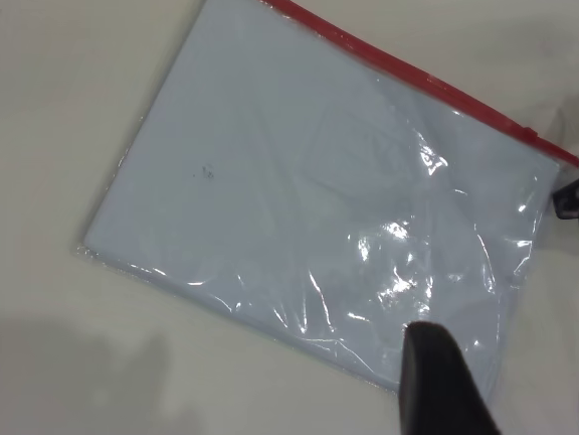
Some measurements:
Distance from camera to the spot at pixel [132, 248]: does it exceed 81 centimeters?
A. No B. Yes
A
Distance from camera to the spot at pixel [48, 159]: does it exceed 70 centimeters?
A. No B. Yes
A
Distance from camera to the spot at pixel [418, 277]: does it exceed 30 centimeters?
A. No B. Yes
B
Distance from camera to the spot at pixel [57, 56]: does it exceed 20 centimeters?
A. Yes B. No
A
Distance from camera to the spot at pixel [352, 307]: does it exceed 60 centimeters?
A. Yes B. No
B
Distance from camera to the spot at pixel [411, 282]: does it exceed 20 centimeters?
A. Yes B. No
A
